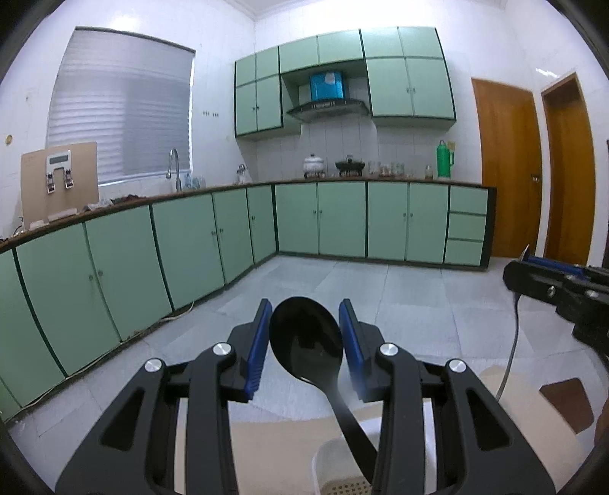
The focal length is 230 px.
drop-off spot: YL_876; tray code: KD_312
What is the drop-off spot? The drop-off spot is YL_876.
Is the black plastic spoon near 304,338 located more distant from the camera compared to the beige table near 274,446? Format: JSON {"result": false}
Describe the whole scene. This is a kitchen with pale green cabinets along the walls, white walls and a light grey floor. Pots sit on the counter below a range hood, and there are brown wooden doors on the right. In the foreground, a black spoon is seen between blue-tipped gripper fingers, above a white container.
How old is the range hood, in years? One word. Unknown
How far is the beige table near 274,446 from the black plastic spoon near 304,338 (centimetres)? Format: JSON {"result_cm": 19.4}
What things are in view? In view are green cabinets, a long counter, a range hood, pots, a green flask, wooden doors, a window with blinds, a black spoon, a white container and black gripper parts with blue tips.
